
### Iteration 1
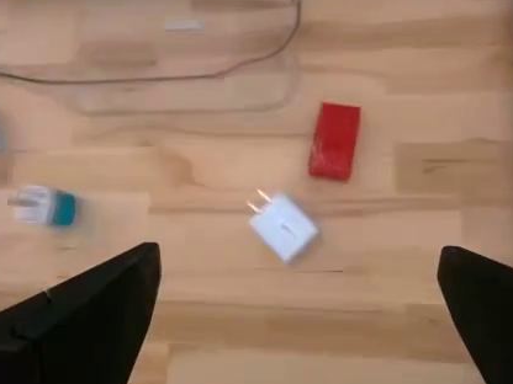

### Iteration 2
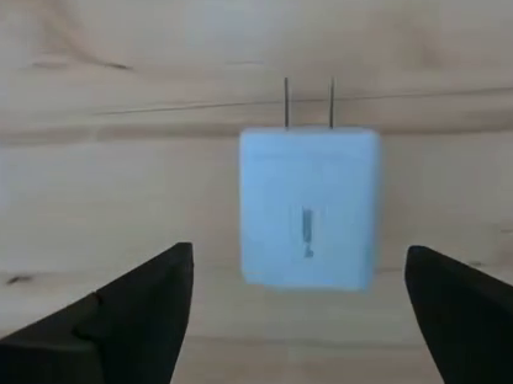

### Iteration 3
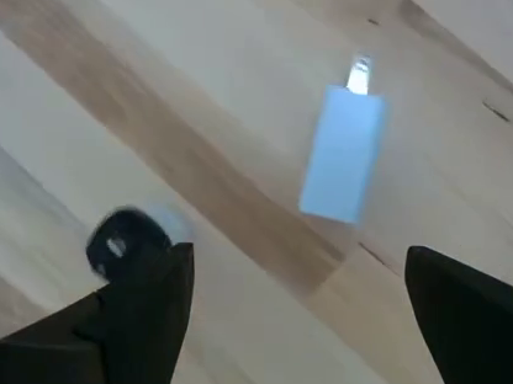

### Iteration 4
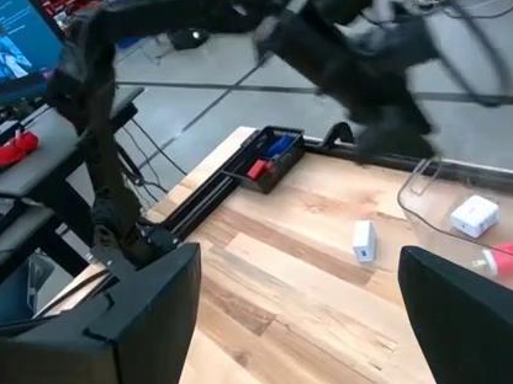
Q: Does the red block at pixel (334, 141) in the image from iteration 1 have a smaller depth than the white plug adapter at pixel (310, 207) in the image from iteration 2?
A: no
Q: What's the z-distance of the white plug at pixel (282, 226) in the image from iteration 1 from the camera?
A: about 32.6 centimeters
